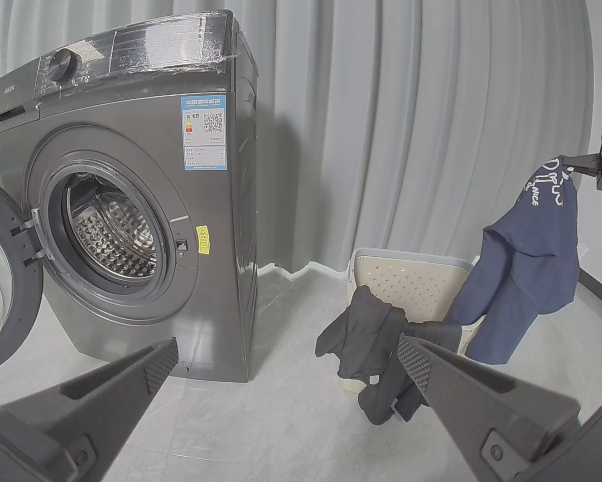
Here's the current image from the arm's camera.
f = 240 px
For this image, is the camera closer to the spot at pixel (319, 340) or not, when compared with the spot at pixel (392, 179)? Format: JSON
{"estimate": true}
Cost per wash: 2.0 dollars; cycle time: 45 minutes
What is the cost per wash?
The cost per wash is 2.0 dollars.
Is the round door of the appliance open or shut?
It is open.
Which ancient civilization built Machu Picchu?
Machu Picchu was built by the Inca.
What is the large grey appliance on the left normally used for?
It is normally used for washing clothes.
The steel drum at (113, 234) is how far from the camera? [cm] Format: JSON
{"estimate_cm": 59.2}
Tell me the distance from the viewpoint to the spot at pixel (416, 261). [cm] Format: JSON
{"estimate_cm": 66.9}
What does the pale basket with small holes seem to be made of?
It seems to be made of plastic.
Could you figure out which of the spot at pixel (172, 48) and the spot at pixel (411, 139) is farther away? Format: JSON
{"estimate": "spot at pixel (411, 139)"}
